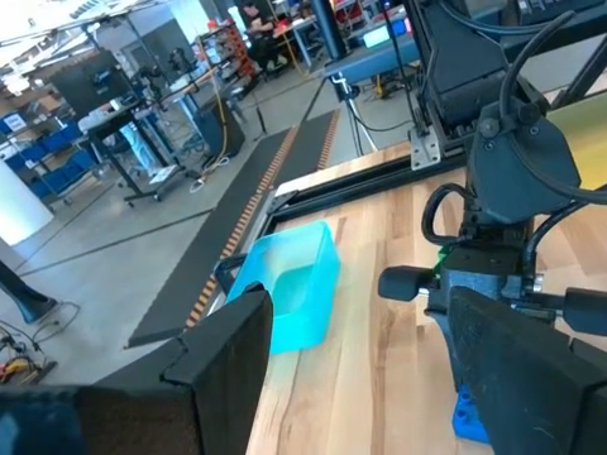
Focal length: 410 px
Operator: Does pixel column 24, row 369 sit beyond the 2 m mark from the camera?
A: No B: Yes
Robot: B
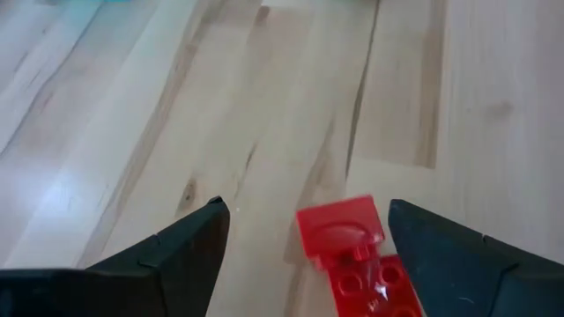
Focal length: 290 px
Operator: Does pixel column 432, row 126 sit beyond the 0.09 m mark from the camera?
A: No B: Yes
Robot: B
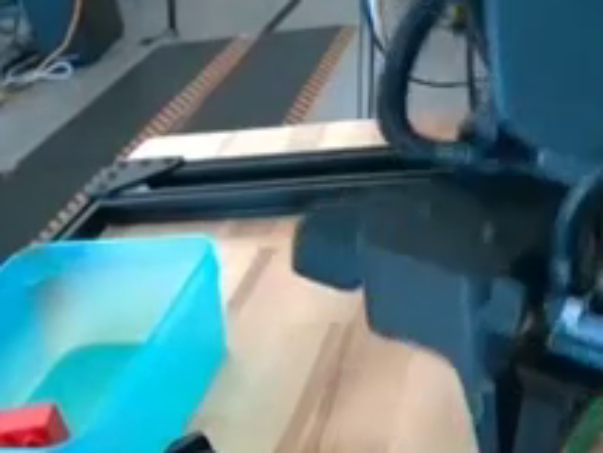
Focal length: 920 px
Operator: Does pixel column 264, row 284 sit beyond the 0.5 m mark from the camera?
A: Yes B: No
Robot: A
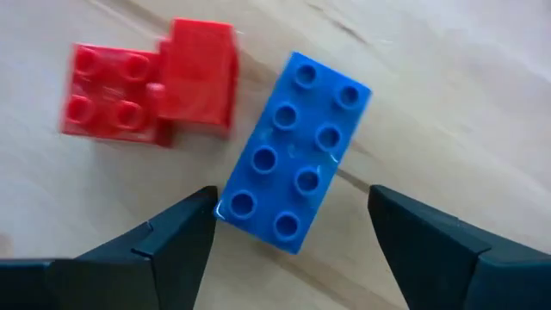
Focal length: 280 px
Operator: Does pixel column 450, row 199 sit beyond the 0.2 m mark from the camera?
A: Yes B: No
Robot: B
